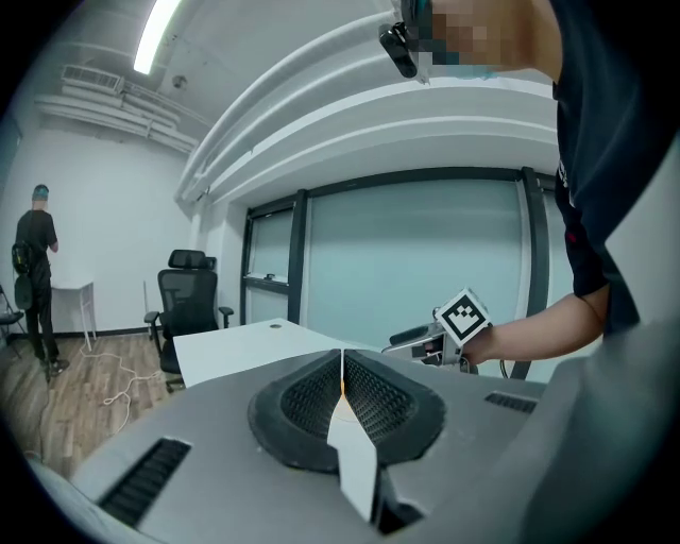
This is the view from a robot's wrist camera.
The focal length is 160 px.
**For my depth test, please say which of point <223, 342> and point <440, 242> is the farther object. Reply in plain English.**
Of point <223, 342> and point <440, 242>, the one farther from the camera is point <440, 242>.

**Point <352, 130> is how far from the camera? Reply in plain English.**
The range from the camera to point <352, 130> is 833 millimeters.

**please estimate depth for point <322, 166>
Reply in plain English.**
Point <322, 166> sits 979 millimeters from the camera.

**From the viewpoint of this shot, is point <451, 166> under 1300 millimeters away? Yes or no?**
Yes

